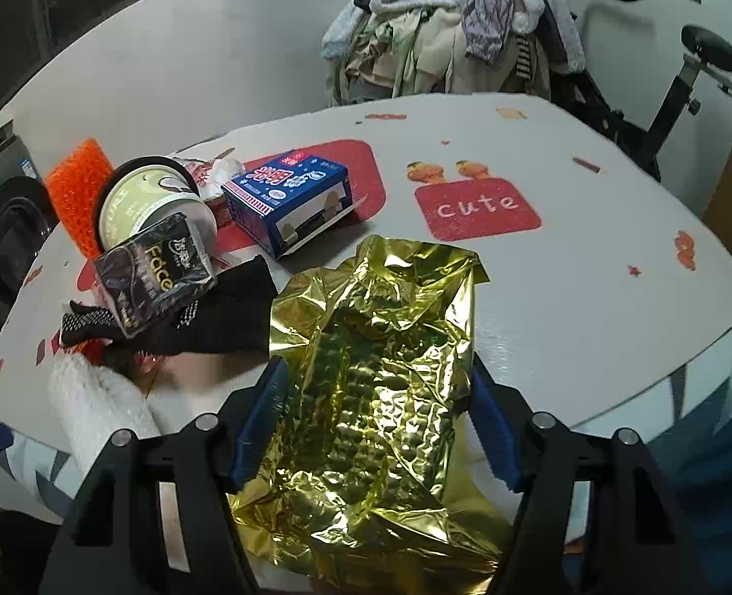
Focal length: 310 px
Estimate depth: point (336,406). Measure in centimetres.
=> 10 centimetres.
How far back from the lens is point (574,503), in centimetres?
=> 10 centimetres.
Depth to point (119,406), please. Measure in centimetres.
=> 11 centimetres.
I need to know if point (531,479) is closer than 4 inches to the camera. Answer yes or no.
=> Yes.
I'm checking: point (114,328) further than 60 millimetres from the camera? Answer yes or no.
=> Yes.
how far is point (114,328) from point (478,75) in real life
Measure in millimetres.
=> 776 millimetres.
